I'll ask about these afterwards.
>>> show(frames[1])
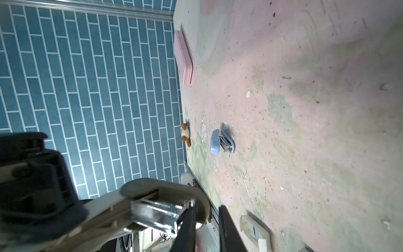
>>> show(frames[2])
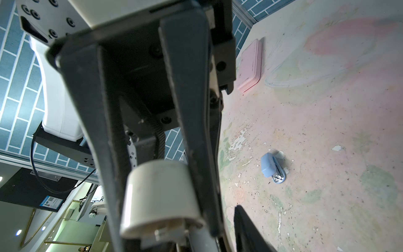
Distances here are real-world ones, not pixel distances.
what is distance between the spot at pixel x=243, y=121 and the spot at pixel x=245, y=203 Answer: 9.3 in
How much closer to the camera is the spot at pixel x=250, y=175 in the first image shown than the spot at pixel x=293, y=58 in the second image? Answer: 5.8 in
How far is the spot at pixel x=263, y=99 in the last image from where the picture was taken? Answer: 17.2 in
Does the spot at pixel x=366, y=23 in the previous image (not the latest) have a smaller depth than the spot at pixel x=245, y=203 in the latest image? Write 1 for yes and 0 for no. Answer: 1
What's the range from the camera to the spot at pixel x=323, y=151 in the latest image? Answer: 10.0 in
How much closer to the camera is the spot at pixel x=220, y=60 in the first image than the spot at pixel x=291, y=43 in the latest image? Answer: 4.8 in
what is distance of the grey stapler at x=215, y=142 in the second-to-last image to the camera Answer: 11.2 in
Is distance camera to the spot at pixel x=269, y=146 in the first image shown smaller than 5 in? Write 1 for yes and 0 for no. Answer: 0
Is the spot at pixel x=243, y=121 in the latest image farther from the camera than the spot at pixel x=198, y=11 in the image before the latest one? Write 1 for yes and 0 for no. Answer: 1
